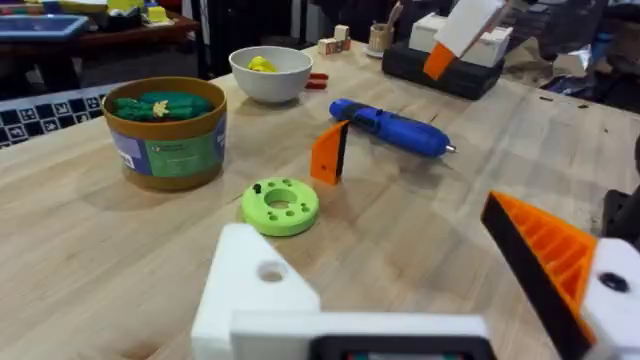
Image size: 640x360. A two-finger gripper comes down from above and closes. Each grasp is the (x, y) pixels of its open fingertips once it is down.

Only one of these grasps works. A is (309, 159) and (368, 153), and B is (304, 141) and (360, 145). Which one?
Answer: B

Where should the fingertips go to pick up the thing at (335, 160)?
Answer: [[307, 145], [358, 142]]

